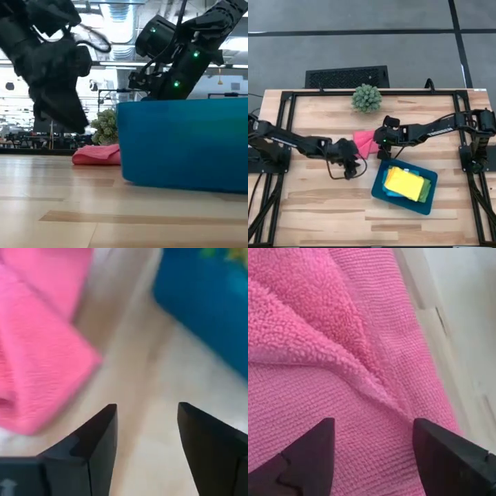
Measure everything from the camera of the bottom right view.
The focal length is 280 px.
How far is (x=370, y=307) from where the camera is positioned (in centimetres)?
14.6

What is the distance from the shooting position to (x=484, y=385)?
18.5 cm

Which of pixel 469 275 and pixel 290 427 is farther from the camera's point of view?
pixel 469 275

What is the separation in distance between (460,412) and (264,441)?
114 mm

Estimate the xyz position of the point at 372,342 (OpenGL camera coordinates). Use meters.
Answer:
(0.000, 0.014, -0.138)

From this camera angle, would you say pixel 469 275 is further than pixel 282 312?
Yes

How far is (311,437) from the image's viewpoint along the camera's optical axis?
0.083 metres

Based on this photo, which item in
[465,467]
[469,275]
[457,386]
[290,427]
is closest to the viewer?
[465,467]

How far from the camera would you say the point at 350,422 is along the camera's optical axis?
0.123 m

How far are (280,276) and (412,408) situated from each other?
0.287 feet

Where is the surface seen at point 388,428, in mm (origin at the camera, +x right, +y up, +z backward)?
(7, -25, -126)

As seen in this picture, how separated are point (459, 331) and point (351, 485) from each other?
0.124 meters

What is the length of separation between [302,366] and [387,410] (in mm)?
43

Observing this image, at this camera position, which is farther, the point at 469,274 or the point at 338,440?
the point at 469,274

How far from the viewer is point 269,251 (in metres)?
0.130

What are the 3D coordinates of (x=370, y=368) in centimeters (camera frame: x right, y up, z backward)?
(-0.1, 0.1, -13.2)

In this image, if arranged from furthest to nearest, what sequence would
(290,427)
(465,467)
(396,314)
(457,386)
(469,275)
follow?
1. (469,275)
2. (457,386)
3. (396,314)
4. (290,427)
5. (465,467)

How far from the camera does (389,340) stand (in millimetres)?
146

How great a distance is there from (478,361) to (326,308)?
10.9 cm

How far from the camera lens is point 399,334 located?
0.492 feet

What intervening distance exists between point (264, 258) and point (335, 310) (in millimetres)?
42

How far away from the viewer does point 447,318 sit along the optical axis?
190 mm

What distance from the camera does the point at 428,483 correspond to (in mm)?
91
